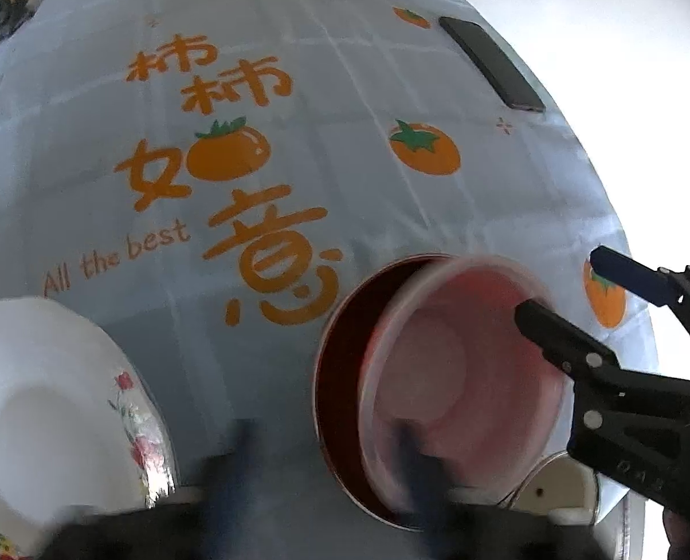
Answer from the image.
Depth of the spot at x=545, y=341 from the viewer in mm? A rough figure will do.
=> 130 mm
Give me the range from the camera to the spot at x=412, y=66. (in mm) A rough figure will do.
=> 296 mm
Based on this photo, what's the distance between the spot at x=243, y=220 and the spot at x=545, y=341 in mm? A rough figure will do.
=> 174 mm
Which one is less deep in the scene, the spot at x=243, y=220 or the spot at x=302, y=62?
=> the spot at x=243, y=220
